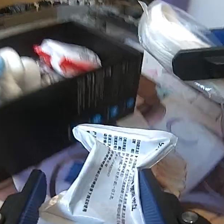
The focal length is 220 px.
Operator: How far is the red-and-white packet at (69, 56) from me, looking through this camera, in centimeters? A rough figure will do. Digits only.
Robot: 21
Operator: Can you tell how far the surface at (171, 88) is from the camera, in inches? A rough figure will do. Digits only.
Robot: 12
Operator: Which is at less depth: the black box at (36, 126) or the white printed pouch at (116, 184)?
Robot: white printed pouch
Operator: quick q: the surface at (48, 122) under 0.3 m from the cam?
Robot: Yes.
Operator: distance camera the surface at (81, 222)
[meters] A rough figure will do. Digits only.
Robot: 0.11
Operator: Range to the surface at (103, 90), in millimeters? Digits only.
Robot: 193
